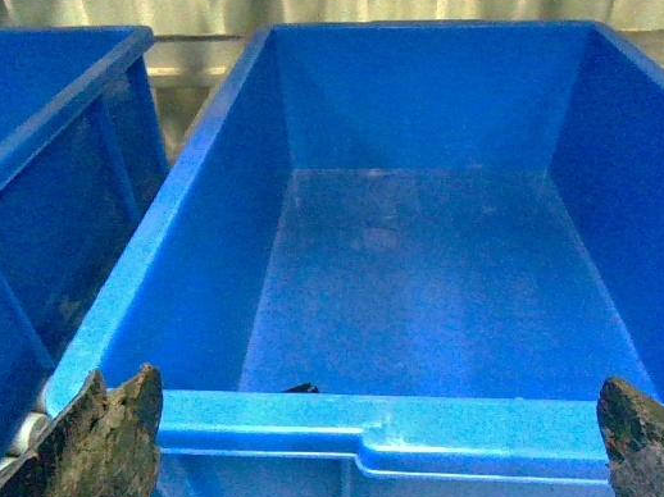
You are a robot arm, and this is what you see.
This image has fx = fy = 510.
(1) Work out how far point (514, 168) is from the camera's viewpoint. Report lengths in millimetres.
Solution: 622
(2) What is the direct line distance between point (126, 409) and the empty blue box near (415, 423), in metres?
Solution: 0.101
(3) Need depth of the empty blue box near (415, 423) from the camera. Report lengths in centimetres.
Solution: 16.0
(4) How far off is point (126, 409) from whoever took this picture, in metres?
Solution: 0.085
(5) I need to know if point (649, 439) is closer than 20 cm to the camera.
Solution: yes
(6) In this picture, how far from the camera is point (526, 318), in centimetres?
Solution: 43.8
